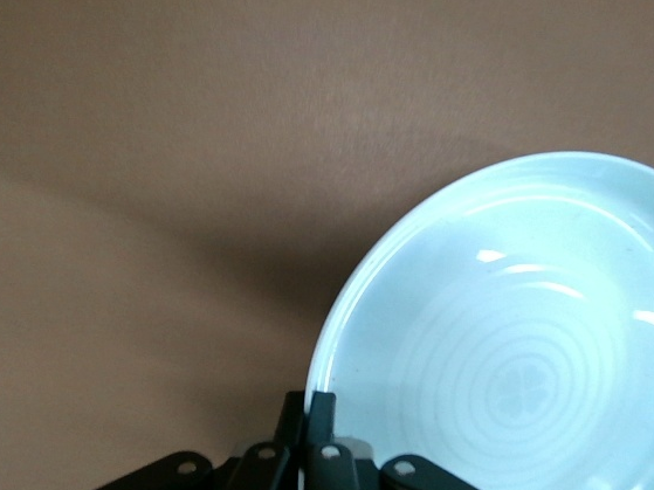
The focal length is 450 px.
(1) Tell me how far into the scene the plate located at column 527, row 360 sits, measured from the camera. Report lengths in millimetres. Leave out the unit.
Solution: 169
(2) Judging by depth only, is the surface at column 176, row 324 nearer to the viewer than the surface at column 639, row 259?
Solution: no
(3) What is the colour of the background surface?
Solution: Brown.
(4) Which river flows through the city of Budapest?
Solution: The Danube.
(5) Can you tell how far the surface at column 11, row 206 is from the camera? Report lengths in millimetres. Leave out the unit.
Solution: 197
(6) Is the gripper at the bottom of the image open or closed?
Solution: Closed, or very nearly so.
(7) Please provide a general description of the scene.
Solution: A round, glossy, pale blue dish with concentric rings at its centre occupies the lower right of the image, partly cut off by the frame. The black jaws of a gripper meet at its rim from the bottom edge. Behind them is a plain surface marked by a soft, dark shadow.
